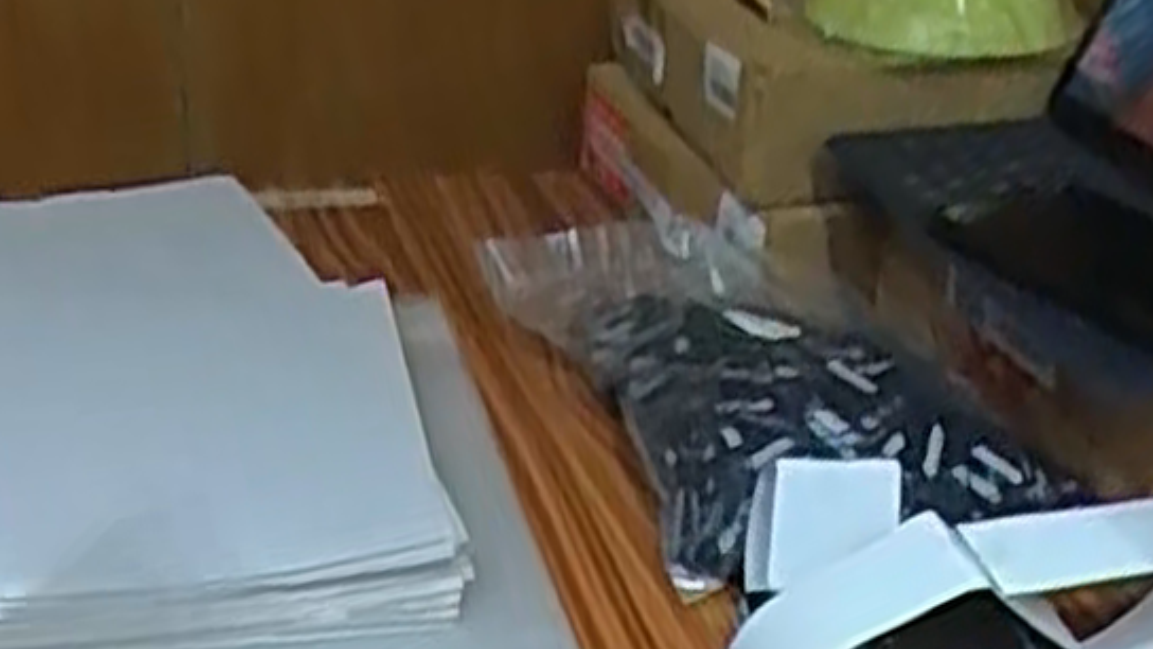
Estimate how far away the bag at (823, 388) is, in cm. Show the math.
Edge pixels: (479, 249), (1090, 497)
Physical span ≈ 29.8 cm
Span in pixels = √((1090 - 479)² + (497 - 249)²) = 659 px
Focal length ≈ 1670 px
Distance from the camera = focal length × physical span / span in pixels = 1670 × 29.8 / 659 = 75.5 cm
